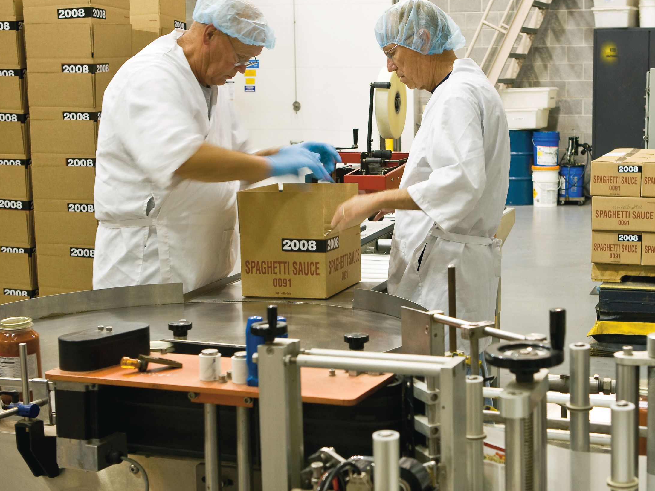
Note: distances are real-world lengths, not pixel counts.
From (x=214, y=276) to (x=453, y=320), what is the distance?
4.86 ft

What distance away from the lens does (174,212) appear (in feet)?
8.03

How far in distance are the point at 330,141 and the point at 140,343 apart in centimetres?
824

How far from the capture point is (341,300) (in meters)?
2.27

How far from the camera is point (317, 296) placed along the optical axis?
2244mm

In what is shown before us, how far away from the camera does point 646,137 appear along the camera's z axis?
23.7 ft

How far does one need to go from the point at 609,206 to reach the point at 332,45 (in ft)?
17.0

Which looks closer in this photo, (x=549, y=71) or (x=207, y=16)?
(x=207, y=16)

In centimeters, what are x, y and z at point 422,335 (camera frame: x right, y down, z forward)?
(13, 12, 127)

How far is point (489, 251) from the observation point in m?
2.61

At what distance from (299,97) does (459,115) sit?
719 centimetres

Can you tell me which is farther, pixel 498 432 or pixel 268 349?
pixel 498 432

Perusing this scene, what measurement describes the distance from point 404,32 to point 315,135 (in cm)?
691

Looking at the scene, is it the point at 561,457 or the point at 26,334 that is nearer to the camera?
the point at 561,457

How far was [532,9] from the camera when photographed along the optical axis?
28.5 ft

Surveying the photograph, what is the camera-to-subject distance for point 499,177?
2593mm

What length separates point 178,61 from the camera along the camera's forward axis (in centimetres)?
243

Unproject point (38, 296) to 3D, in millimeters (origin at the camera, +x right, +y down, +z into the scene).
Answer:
(-1268, 225, 4248)

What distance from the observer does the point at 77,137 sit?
165 inches

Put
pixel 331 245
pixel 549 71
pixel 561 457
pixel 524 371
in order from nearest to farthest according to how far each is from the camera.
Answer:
pixel 524 371 < pixel 561 457 < pixel 331 245 < pixel 549 71

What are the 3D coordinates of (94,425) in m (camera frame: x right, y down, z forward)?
(-0.32, 0.25, 1.32)

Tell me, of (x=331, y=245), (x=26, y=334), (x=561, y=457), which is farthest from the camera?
(x=331, y=245)

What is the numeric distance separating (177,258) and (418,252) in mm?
643
